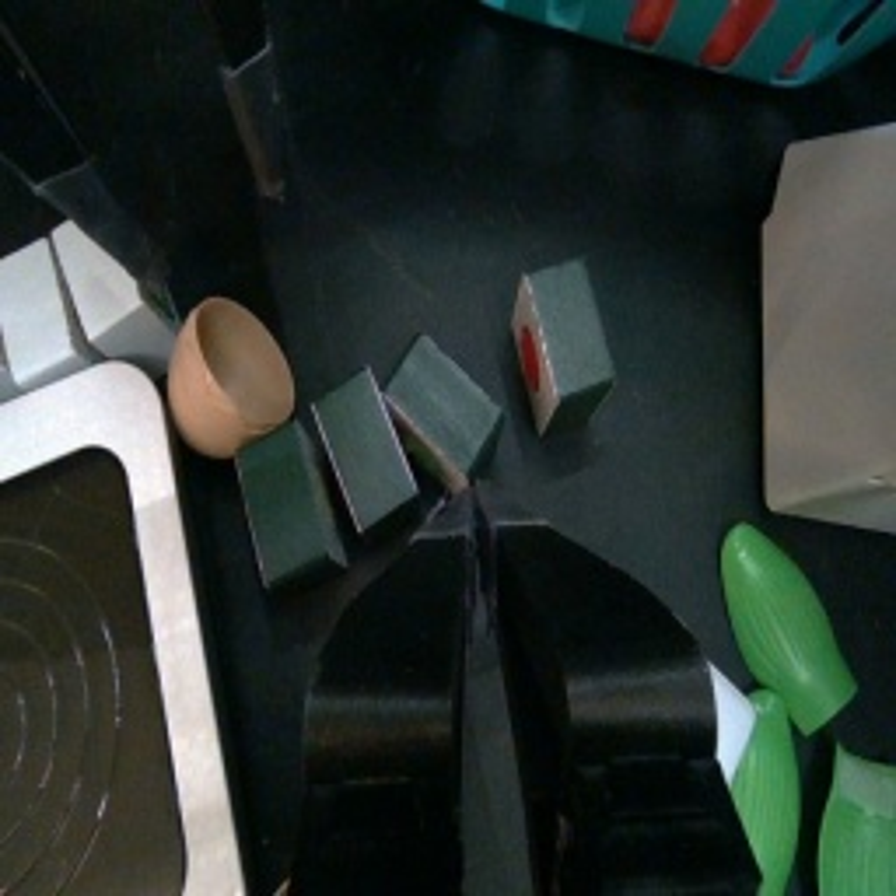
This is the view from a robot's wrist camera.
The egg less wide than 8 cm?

yes

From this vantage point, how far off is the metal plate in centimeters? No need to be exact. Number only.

17

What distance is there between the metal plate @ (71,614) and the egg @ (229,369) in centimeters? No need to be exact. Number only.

7

